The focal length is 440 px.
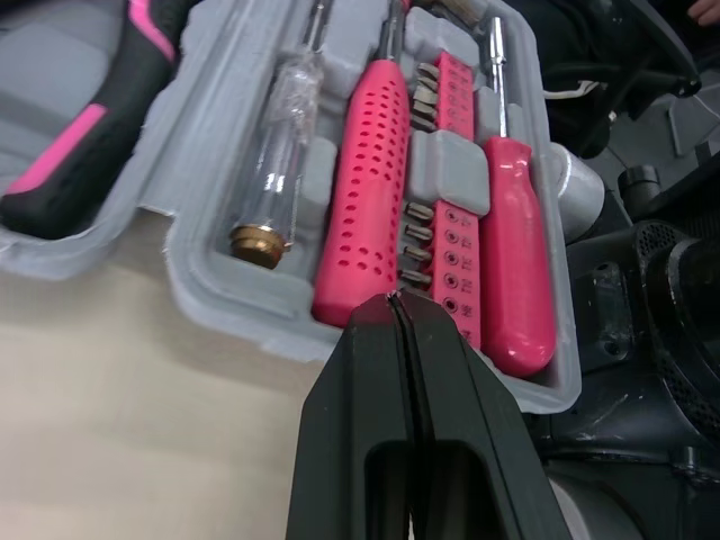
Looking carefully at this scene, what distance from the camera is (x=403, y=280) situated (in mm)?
116

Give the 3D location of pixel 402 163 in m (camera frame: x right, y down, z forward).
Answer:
(0.012, -0.031, 0.125)

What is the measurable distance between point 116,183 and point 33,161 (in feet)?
0.051

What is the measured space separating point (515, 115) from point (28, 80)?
0.146 m

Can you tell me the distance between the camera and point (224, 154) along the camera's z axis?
0.096 metres

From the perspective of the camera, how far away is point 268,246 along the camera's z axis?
99 mm

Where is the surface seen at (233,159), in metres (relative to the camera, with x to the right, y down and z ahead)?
(-0.028, -0.025, 0.097)

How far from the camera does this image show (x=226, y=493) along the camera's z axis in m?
0.095

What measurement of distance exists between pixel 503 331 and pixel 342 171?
61 mm

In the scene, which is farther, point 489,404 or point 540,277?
point 540,277

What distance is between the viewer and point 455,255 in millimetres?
122

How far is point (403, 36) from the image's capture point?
0.499ft

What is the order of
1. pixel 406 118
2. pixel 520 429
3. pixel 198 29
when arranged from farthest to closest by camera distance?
1. pixel 406 118
2. pixel 198 29
3. pixel 520 429

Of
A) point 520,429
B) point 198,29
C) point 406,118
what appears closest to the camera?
point 520,429

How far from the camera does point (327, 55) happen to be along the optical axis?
12.8 centimetres

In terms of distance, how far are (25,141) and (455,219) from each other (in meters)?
0.101

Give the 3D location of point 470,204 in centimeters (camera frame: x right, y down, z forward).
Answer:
(3.2, -2.0, 12.9)

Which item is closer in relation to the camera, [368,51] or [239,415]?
[239,415]

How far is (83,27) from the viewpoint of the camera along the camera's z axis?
102 mm

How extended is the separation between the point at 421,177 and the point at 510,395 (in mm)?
78

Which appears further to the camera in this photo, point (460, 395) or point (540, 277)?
point (540, 277)

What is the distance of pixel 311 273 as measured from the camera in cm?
10.8

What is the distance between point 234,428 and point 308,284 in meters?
0.037
